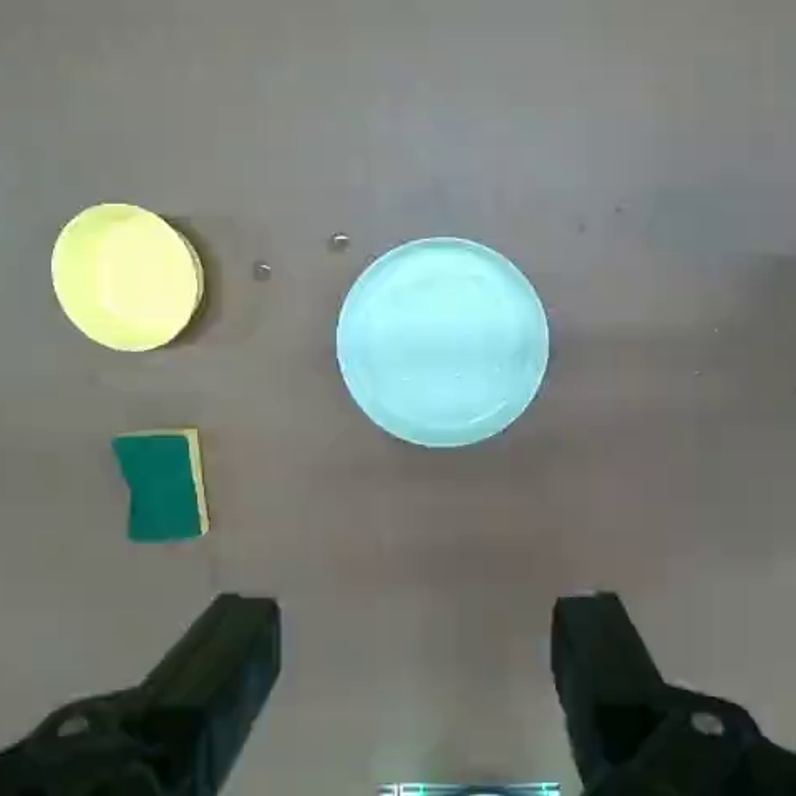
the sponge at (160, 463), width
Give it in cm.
~6.6 cm.
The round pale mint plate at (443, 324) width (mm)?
~183 mm.
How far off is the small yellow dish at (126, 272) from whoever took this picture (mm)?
~556 mm.
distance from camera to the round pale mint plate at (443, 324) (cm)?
~56.8 cm.
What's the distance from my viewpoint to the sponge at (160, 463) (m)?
~0.579 m.
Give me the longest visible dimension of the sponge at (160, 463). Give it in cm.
~10.7 cm.
